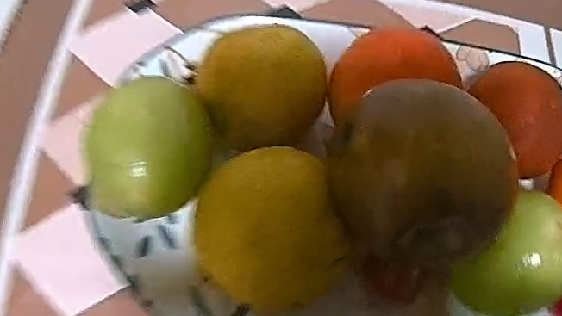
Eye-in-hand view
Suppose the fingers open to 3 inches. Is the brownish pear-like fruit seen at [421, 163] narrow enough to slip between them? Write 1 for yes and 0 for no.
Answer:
1
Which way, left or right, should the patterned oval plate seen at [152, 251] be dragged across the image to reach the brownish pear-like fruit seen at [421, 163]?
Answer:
right
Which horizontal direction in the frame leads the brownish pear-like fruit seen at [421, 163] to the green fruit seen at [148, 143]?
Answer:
left
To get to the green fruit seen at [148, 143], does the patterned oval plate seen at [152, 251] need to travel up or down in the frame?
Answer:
up
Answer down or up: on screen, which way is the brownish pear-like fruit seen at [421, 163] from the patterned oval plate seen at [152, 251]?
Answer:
up
